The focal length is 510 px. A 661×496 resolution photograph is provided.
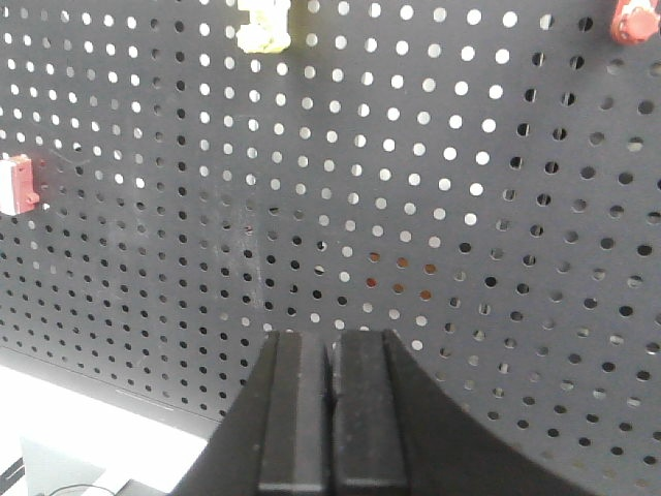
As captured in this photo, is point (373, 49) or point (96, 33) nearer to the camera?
point (373, 49)

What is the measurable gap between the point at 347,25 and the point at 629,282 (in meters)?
0.19

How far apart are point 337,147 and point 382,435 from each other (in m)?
0.22

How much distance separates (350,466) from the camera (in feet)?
0.23

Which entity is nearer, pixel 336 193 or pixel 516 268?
pixel 516 268

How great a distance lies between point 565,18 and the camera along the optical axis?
0.23 meters

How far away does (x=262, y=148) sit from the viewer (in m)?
0.29

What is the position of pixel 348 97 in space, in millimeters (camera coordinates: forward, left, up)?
(270, -10, 70)

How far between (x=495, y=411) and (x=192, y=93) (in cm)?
25.3

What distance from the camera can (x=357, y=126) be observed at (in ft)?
0.90

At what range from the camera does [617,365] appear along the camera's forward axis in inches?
10.44

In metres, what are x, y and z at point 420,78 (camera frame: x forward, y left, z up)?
(0.255, -0.046, 0.076)

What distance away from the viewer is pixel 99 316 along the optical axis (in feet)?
1.24

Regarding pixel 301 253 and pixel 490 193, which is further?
pixel 301 253

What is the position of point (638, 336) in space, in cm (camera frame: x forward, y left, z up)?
(25.8, -15.5, -5.3)

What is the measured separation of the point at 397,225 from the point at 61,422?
1.028ft

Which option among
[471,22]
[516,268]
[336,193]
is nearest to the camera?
[471,22]

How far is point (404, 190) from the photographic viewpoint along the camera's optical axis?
0.28 metres

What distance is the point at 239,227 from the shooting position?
12.39 inches

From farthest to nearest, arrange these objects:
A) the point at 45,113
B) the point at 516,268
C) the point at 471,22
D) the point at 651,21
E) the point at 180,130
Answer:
1. the point at 45,113
2. the point at 180,130
3. the point at 516,268
4. the point at 471,22
5. the point at 651,21

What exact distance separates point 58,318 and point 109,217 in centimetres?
10.8

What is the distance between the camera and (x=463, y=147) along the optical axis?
258 millimetres

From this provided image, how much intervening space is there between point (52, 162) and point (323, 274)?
20.2 cm
